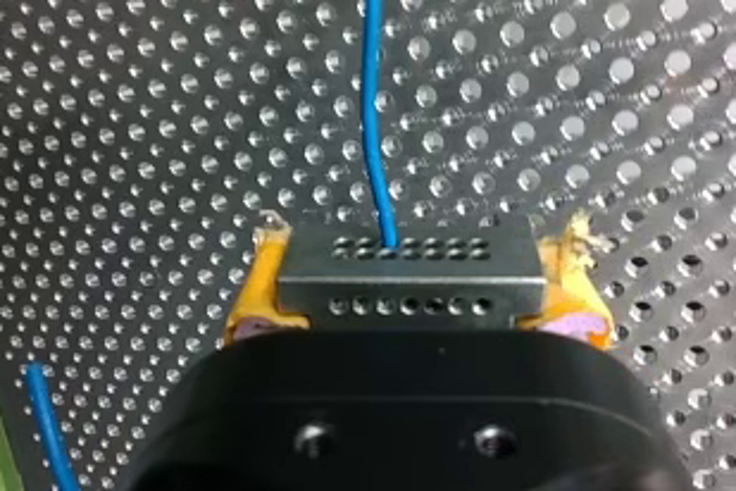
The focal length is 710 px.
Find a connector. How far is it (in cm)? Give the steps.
Position in the image: (406, 294)
Edge pixels: (277, 272), (541, 272)
Size in pixels = 541 − 277 = 264 px
Physical size ≈ 4.1 cm
Distance = focal length × physical size ÷ size in pixels = 710 × 4.1 ÷ 264 = 11.0 cm
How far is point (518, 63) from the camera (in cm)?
28.6
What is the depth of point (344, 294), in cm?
11.2
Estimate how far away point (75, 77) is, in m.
0.371
